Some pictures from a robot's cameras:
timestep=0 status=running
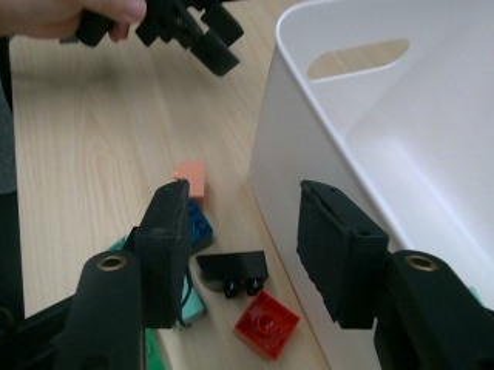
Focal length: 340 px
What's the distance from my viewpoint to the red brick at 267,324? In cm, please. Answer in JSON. {"answer_cm": 22.3}
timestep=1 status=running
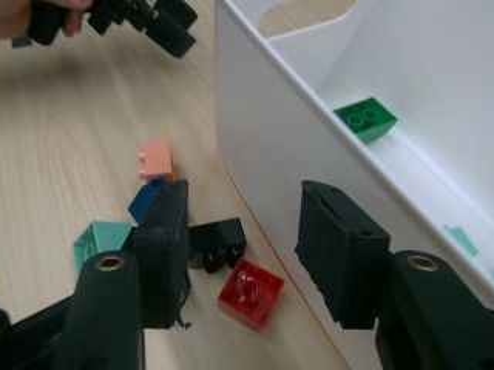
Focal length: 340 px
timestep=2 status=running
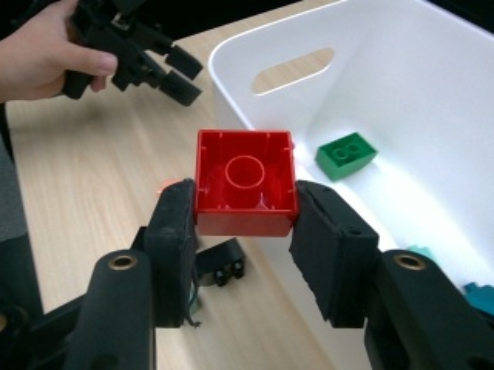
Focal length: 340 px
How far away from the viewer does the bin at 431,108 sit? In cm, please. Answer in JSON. {"answer_cm": 27.7}
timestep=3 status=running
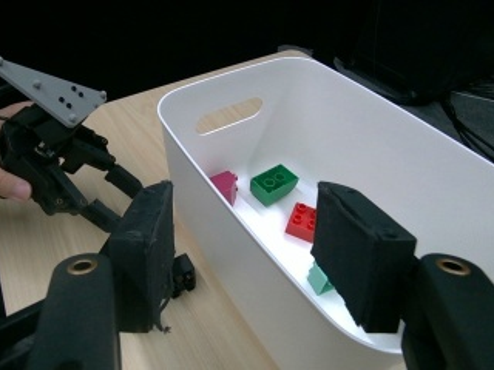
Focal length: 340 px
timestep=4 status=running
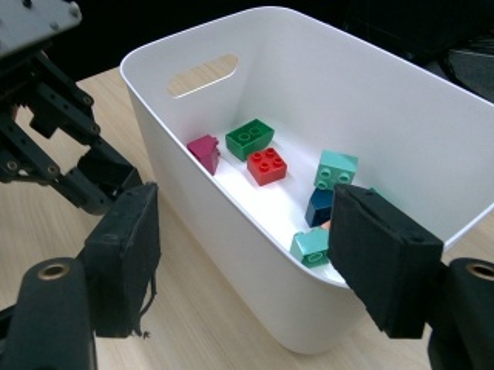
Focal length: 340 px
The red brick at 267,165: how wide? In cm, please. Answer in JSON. {"answer_cm": 3.5}
